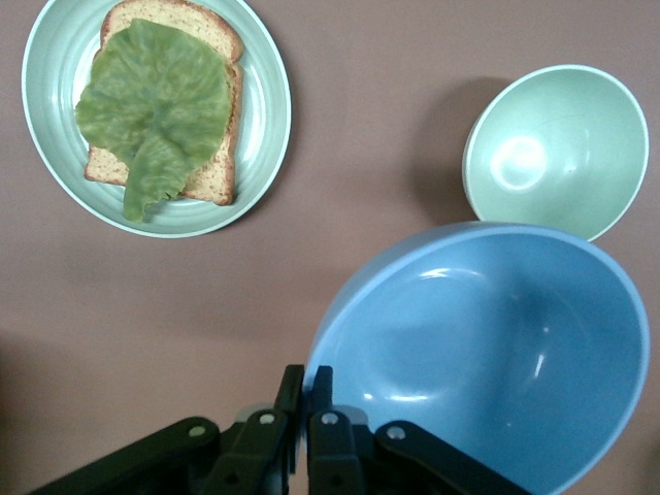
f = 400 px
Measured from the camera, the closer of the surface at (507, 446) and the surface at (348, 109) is the surface at (507, 446).
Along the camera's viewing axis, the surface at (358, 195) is 346 mm out.
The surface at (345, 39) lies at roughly 316 mm from the camera.
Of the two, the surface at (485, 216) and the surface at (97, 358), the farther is the surface at (97, 358).
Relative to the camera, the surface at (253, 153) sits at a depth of 326 mm.
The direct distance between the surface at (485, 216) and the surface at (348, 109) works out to 141 mm.
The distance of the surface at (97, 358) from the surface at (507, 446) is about 360 mm.
